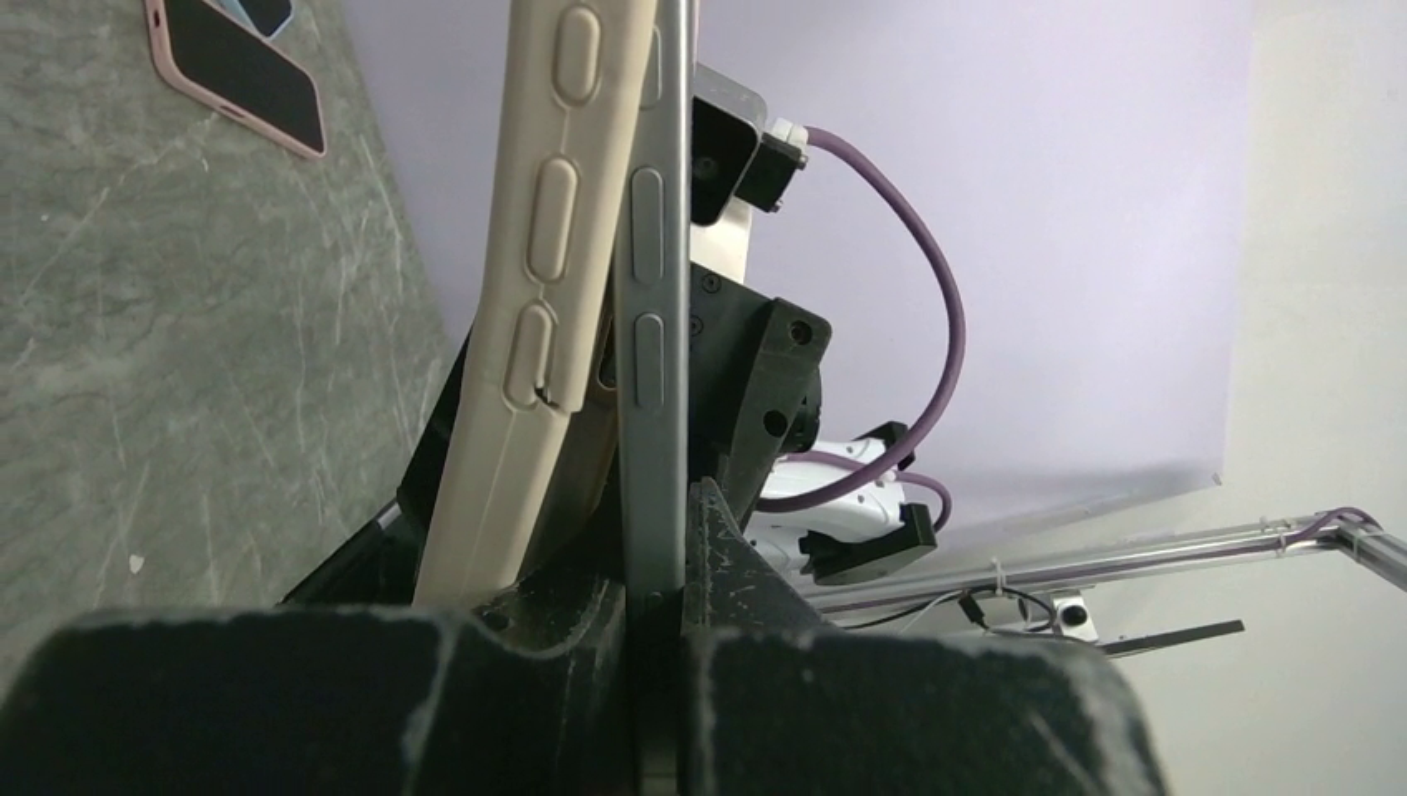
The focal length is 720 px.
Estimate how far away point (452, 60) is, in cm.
71.4
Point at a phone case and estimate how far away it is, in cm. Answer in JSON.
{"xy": [578, 42], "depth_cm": 7.2}
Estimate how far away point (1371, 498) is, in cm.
93.2
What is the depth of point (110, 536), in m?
0.359
